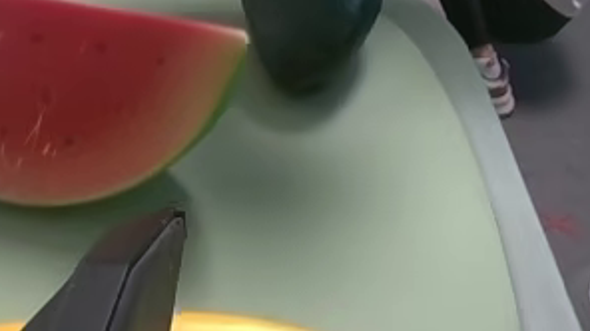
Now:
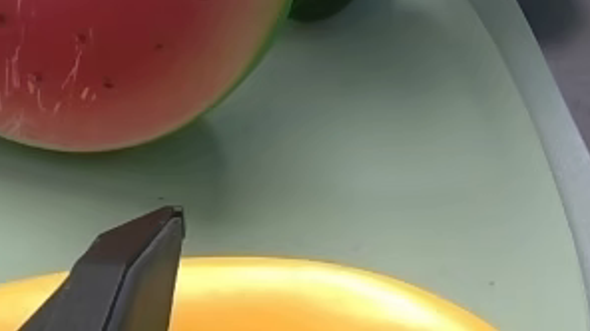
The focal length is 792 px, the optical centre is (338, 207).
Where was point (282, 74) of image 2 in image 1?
[246, 135]
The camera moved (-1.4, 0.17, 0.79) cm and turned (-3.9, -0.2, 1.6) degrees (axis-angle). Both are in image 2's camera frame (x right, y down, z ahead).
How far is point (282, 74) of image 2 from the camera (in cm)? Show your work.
Match in image 1: (246, 135)
Lens distortion: small
Without the rotation = (246, 135) rotated by (3.9, 0.2, -1.6) degrees = (245, 83)
Parallax in x = 245 - 282 = -37 px
Pixels from centre = 245 - 338 = -93 px
Depth = (focal length * move right - pixels from centre * move ahead) / parallax = (792 * (-1.4) - (-93) * 0.79) / (-37) = (-1108.8 - (-73.47)) / (-37) = -1035.33 / (-37) = 28.0 cm
